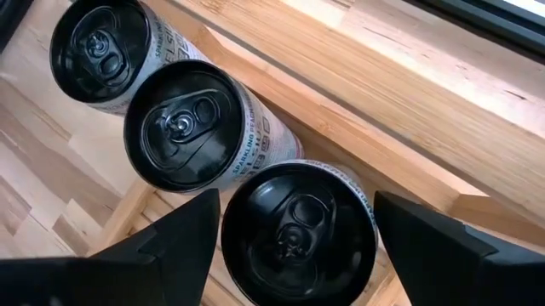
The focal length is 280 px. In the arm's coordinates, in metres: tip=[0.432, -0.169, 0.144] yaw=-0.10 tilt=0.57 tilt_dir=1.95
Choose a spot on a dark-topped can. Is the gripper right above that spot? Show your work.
Dark-topped can: pixel (300, 239)
Where the gripper would land: (304, 198)
Error right in the picture ≈ 0.001 m
Error up in the picture ≈ -0.013 m
Picture right, in the arm's axes = (cos(yaw), sin(yaw)) = (cos(-0.10), sin(-0.10)) = (0.995, -0.100)
Picture up, in the arm's axes = (-sin(yaw), cos(yaw)) = (0.100, 0.995)
Move = error right · picture right + error up · picture up = 0.001 · (0.995, -0.100) + (-0.013) · (0.100, 0.995) = (0.000, -0.013) m
Goal = tip + move = (0.432, -0.169) + (0.000, -0.013) = (0.432, -0.182) m
Distance to move = √(0.000² + (-0.013)²) = 0.013 m
Lined up (within 0.02 m)? 0.013 < 0.02, so yes
